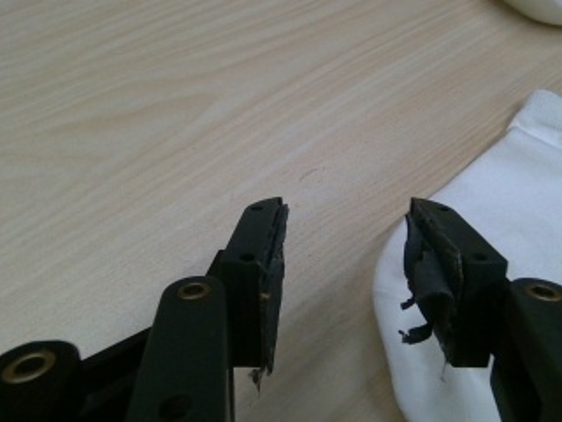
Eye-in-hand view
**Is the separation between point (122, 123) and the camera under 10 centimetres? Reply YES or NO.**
NO.

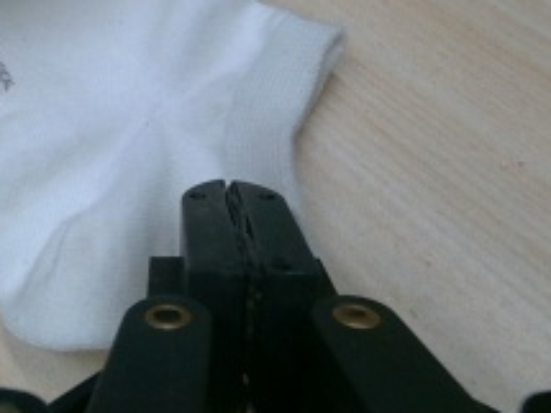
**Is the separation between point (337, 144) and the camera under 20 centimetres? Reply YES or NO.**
YES.

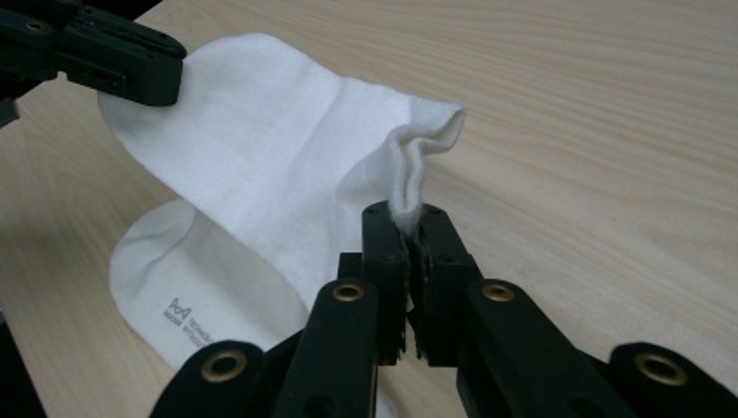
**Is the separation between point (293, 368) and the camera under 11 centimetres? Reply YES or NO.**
YES.

